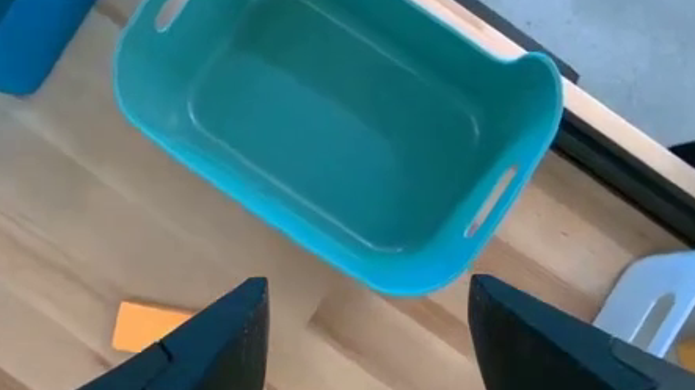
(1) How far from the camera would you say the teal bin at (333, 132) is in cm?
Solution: Approximately 33.0 cm
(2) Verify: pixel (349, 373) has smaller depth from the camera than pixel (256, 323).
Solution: No
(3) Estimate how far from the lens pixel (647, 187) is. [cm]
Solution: Approximately 32.3 cm
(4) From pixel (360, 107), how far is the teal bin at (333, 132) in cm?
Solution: Approximately 2.4 cm
